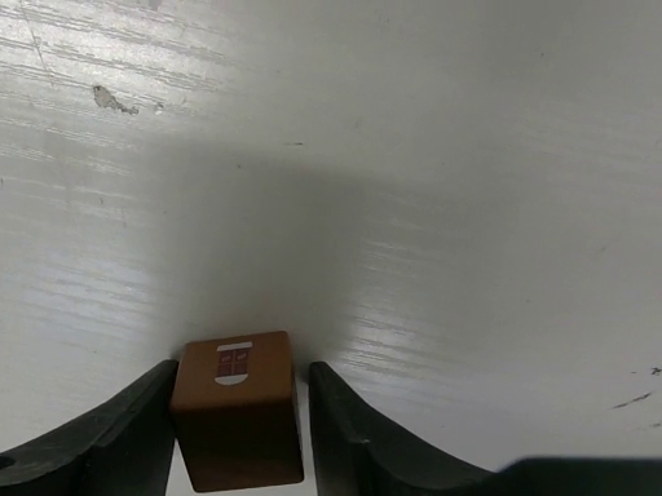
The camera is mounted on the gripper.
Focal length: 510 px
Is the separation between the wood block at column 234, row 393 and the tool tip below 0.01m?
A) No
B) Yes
A
